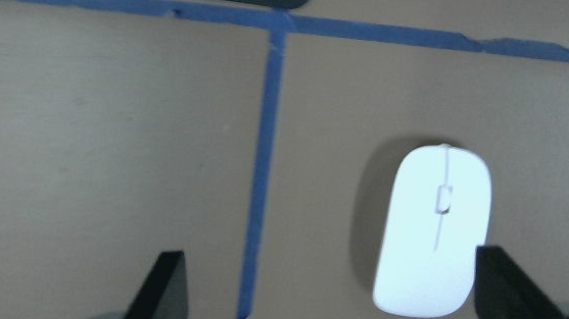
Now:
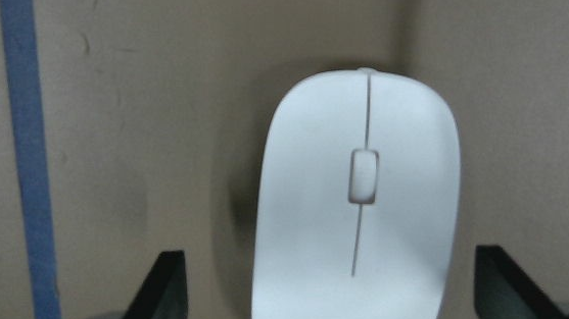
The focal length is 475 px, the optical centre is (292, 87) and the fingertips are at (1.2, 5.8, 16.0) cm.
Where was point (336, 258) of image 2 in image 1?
[426, 240]
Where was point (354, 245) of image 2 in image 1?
[437, 234]
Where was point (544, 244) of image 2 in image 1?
[534, 241]
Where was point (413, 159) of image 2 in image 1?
[468, 192]
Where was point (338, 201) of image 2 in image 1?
[430, 211]
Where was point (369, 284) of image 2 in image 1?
[443, 256]
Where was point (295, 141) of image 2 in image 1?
[410, 179]
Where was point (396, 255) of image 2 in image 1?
[458, 241]
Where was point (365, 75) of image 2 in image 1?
[445, 148]
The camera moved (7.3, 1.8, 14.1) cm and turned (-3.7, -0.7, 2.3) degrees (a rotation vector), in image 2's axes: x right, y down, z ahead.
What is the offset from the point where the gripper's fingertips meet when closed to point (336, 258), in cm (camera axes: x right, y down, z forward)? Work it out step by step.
Same point in image 1: (426, 240)
Lens distortion: small
With the camera's turn undone = (426, 240) rotated by (3.7, 0.7, -2.3) degrees = (435, 202)
Shift in x = 435 - 336 = 99 px
Pixels from centre = 435 - 292 = 143 px
Depth = (focal length · move right - pixels from centre · move ahead) / shift = (475 · 7.3 - 143 · 14.1) / 99 = (3467.5 - 2016.3) / 99 = 1451.2 / 99 = 14.7 cm
Right of the camera = (x - centre x) · depth / focal length = (336 - 292) · 14.7 / 475 = 1.4 cm
Down from the camera = (y - centre y) · depth / focal length = (258 - 87) · 14.7 / 475 = 5.3 cm
From the fingertips = (right, down, depth) - fingertips = (1.4, 5.3, 14.7) - (1.2, 5.8, 16.0) = (0.2, -0.5, -1.3) cm
Between the fingers? yes
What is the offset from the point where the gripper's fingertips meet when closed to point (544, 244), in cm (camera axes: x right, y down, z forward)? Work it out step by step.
Same point in image 1: (534, 241)
Lens distortion: small
With the camera's turn undone = (534, 241) rotated by (3.7, 0.7, -2.3) degrees = (542, 199)
Shift in y = 199 - 244 = -45 px
Pixels from centre = 199 - 87 = 112 px
Depth = (focal length · move down - pixels from centre · move ahead) / shift = (475 · 1.8 - 112 · 14.1) / (-45) = (855 - 1579.2) / (-45) = -724.2 / (-45) = 16.1 cm
Right of the camera = (x - centre x) · depth / focal length = (544 - 292) · 16.1 / 475 = 8.5 cm
Down from the camera = (y - centre y) · depth / focal length = (244 - 87) · 16.1 / 475 = 5.3 cm
From the fingertips = (right, down, depth) - fingertips = (8.5, 5.3, 16.1) - (1.2, 5.8, 16.0) = (7.3, -0.5, 0.1) cm
Between the fingers? no
